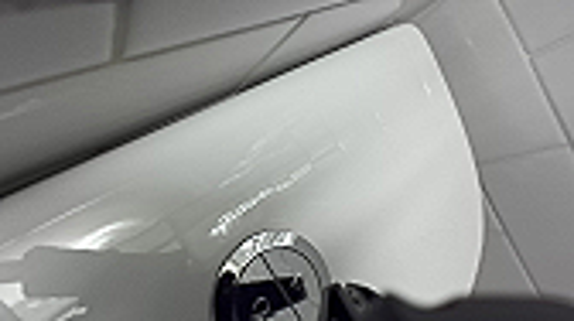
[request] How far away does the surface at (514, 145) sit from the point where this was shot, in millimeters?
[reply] 278 mm from the camera.
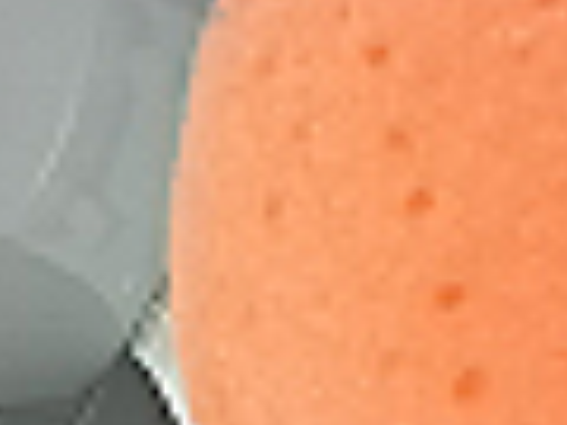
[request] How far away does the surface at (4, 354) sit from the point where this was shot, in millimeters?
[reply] 467 mm from the camera.
